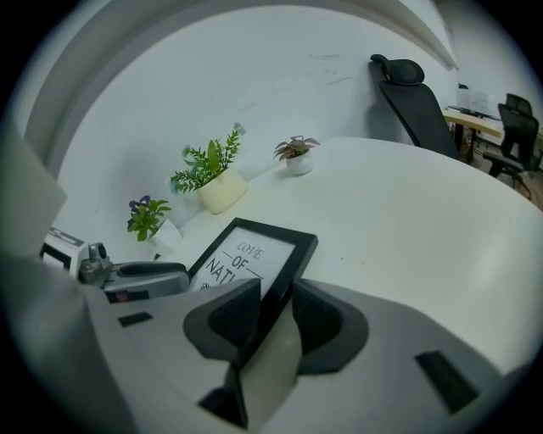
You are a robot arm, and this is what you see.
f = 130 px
The point at x=349, y=125 or the point at x=218, y=265: which one is nearer the camera? -> The point at x=218, y=265.
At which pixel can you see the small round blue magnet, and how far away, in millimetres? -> Not in frame.
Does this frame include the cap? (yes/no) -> No.
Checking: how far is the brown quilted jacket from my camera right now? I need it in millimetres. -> Not in view.
Along the viewing direction, how far away is the point at x=380, y=289? I need it in millimetres. -> Roughly 75 mm.
I want to know how far the small pink plant is from the camera. I need it in millimetres. -> Roughly 233 mm.
